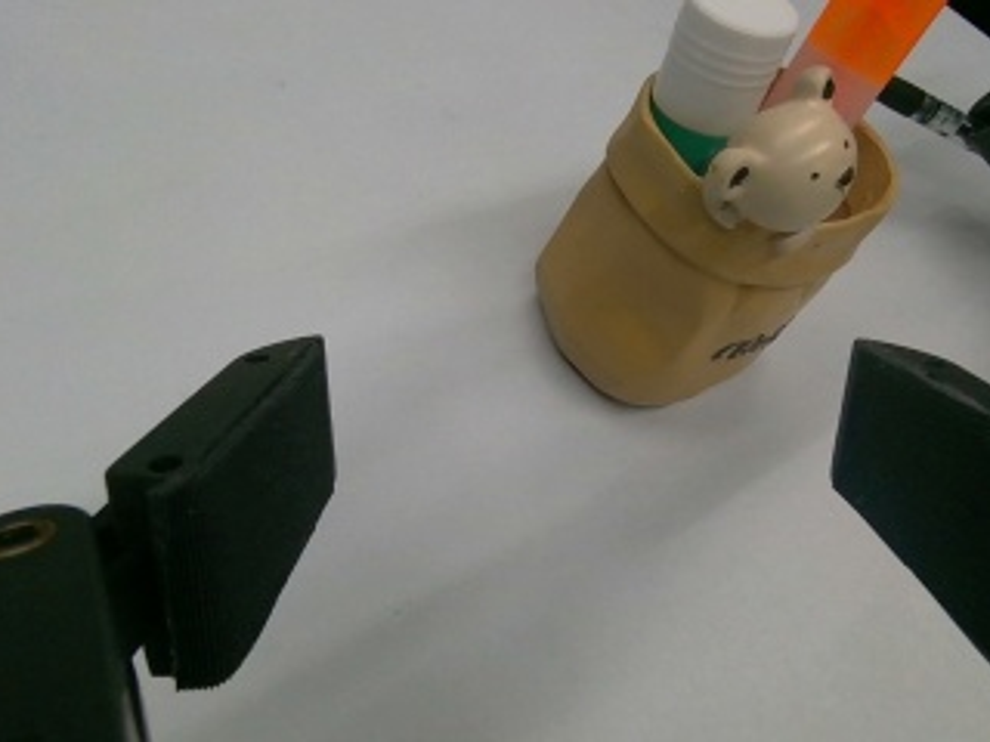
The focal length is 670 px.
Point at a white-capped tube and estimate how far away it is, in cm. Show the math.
Pixel: (722, 60)
Opposite edges: (669, 40), (770, 77)
Span in pixels = sqrt((770 - 669)^2 + (77 - 40)^2) = 108 px
Physical span: about 2.4 cm
Depth = focal length * physical span / span in pixels = 670 * 2.4 / 108 = 14.9 cm
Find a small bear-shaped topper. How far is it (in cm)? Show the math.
Pixel: (787, 168)
Opposite edges: (747, 121), (835, 208)
Span in pixels = sqrt((835 - 747)^2 + (208 - 121)^2) = 124 px
Physical span: about 2.5 cm
Depth = focal length * physical span / span in pixels = 670 * 2.5 / 124 = 13.5 cm
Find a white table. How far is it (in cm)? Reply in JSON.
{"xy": [196, 153], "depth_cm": 22.3}
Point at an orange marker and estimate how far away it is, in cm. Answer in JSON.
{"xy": [855, 38], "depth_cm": 16.9}
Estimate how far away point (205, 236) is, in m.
0.206
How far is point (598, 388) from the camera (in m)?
0.212
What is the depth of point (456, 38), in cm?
29.7
